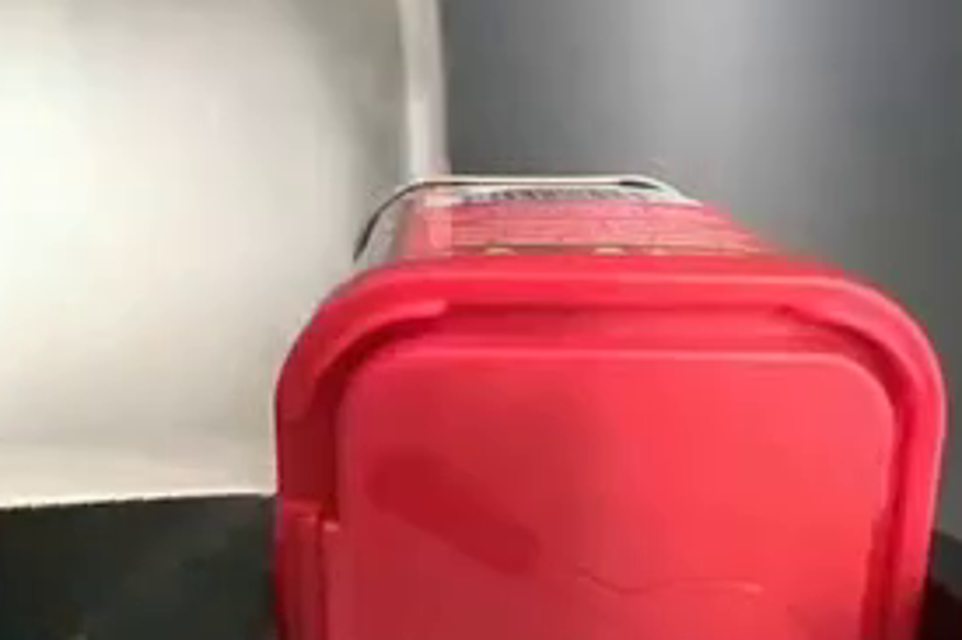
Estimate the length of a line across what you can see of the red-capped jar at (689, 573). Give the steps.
Actual size ≈ 4.7 cm
Endpoints: (278, 573), (925, 573)
Apparent size = 925 − 278 = 647 px
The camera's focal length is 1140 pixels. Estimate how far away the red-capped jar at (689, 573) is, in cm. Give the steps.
Depth = focal length × actual size ÷ apparent size = 1140 × 4.7 ÷ 647 = 8.3 cm
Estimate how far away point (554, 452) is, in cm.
7.7
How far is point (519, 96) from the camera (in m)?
0.327
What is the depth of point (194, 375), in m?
0.333
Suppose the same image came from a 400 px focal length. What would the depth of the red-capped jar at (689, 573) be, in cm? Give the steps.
Depth = focal length × actual size ÷ apparent size = 400 × 4.7 ÷ 647 = 2.9 cm
